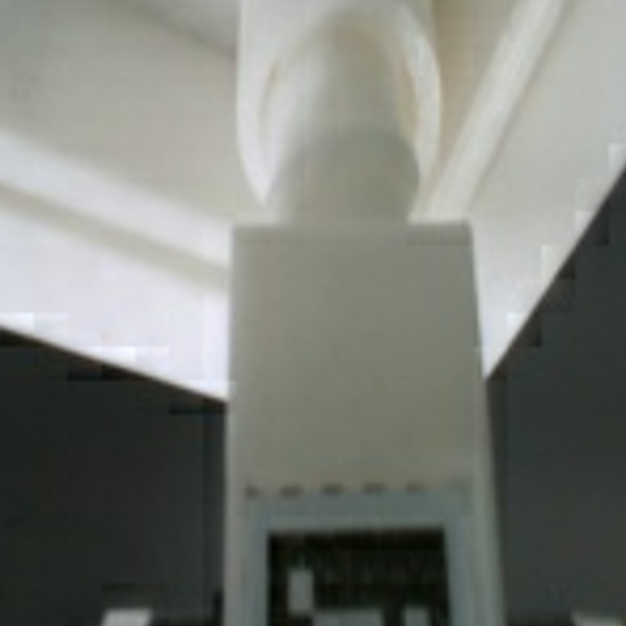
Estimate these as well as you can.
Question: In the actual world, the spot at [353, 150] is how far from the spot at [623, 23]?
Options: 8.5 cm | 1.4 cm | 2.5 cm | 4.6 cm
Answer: 4.6 cm

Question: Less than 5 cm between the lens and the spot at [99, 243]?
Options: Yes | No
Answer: No

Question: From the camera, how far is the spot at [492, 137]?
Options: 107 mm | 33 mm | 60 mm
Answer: 107 mm

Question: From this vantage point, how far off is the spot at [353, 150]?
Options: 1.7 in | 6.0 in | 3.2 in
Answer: 3.2 in

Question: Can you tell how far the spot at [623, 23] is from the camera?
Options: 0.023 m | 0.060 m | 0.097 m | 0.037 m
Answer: 0.097 m

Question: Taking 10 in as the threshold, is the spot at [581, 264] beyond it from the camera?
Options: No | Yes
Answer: No

